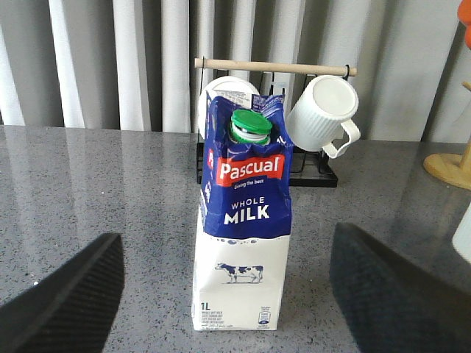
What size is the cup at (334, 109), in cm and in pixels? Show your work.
Actual size ≈ 11.4 cm
Opposite edges: (307, 150), (350, 86)
Apparent size = √((350 - 307)² + (150 - 86)²) = 77 px
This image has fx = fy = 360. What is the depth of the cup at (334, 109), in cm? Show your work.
Distance from the camera = focal length · actual size / apparent size = 360 · 11.4 / 77 = 53.3 cm
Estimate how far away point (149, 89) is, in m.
0.72
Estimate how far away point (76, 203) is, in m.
0.48
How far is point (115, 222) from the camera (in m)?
0.45
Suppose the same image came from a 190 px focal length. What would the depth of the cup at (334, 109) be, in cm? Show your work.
Distance from the camera = focal length · actual size / apparent size = 190 · 11.4 / 77 = 28.1 cm
